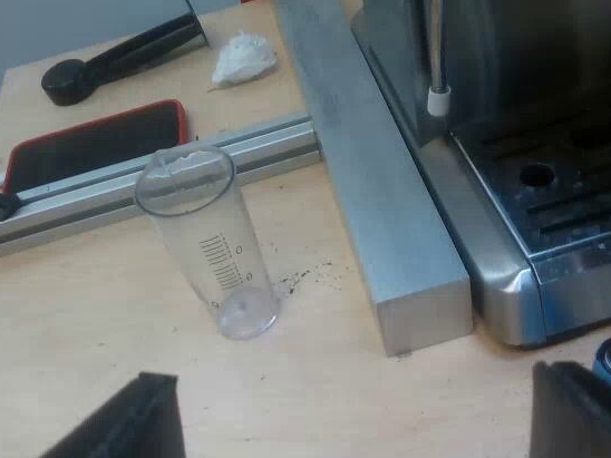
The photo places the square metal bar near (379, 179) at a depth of 41.5 cm.
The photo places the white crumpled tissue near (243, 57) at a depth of 59.2 cm.
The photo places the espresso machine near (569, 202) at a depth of 36.4 cm.
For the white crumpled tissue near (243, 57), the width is 5.4 cm.
